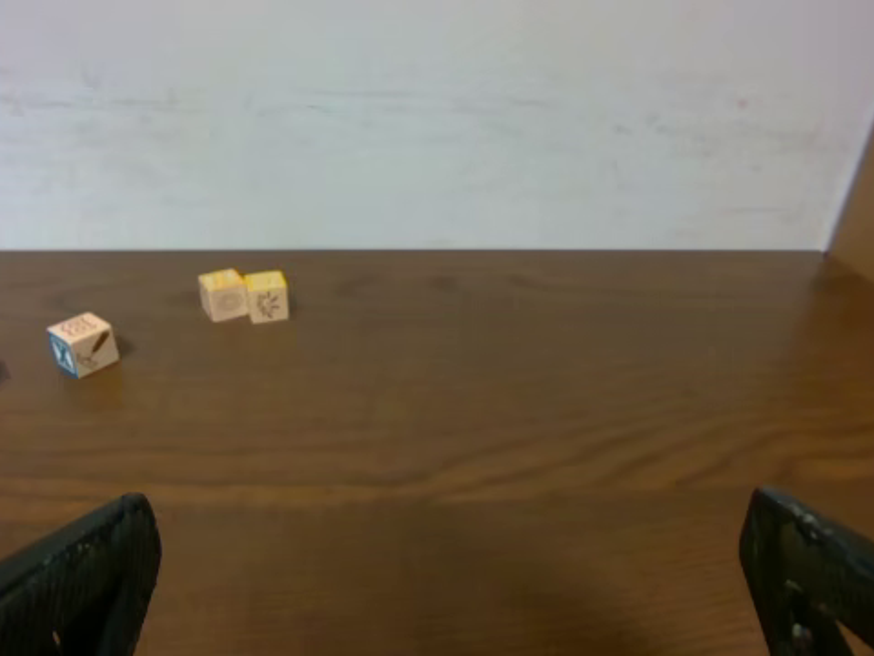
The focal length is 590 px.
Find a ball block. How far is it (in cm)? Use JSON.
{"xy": [221, 285], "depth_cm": 46.1}
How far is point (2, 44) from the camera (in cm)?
47.7
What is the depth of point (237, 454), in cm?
34.5
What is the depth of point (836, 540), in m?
0.073
